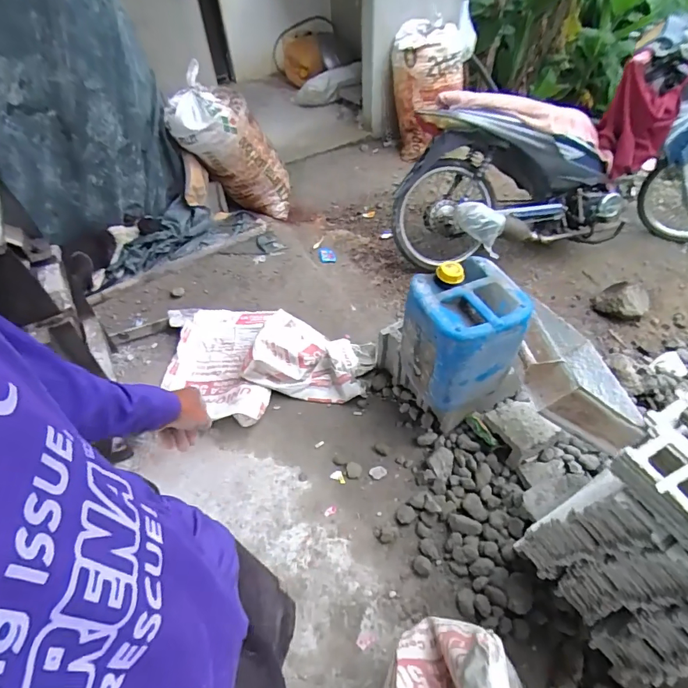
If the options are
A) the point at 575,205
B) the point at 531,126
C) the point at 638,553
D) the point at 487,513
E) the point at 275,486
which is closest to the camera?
the point at 638,553

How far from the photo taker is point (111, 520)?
250mm

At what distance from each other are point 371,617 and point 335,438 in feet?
1.866

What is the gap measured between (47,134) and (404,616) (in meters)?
2.340

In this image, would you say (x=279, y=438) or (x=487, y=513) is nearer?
(x=487, y=513)

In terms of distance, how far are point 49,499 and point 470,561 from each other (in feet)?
4.194

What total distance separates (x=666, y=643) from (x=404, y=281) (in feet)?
5.857

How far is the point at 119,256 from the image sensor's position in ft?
7.559

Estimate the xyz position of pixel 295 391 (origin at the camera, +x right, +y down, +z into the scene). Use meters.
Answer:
(-0.186, 0.183, 1.695)

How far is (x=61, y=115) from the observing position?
6.807 ft

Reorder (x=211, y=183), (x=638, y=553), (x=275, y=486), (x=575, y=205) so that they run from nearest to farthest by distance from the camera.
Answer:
(x=638, y=553) < (x=275, y=486) < (x=575, y=205) < (x=211, y=183)

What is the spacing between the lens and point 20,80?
176.1 cm

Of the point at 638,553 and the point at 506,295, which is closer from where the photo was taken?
the point at 638,553

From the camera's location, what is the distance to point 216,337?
195.9 centimetres

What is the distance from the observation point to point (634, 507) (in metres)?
0.740

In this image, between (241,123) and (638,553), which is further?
(241,123)

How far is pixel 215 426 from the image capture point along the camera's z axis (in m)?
1.613

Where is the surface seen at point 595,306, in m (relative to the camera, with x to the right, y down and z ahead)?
(1.241, -0.186, 2.168)

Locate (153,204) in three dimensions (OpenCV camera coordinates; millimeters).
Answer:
(-1065, -782, 2450)

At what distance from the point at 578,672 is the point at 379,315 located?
144.9cm

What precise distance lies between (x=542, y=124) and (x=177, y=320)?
1936 mm

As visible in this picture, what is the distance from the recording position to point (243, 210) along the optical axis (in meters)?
2.672

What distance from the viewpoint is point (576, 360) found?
1.736 m
